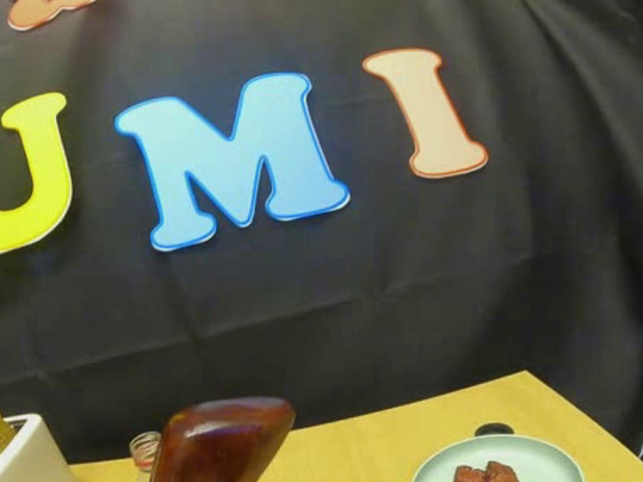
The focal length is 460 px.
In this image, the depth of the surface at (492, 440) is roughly 49.1 cm.
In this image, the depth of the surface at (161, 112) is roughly 77.4 cm.
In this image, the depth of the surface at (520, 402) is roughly 61.3 cm.
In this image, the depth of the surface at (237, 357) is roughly 78.3 cm.
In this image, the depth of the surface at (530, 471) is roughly 42.9 cm.
